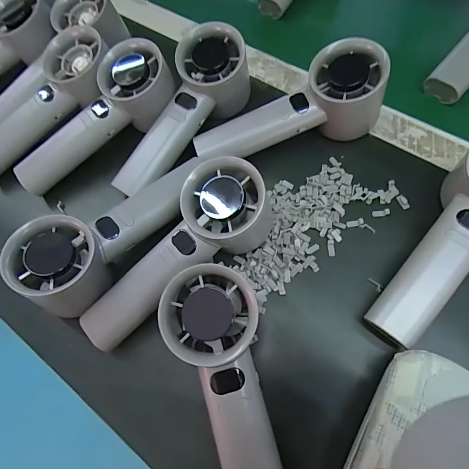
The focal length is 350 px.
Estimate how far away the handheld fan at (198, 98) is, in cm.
29.7
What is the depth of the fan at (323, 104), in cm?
28.4
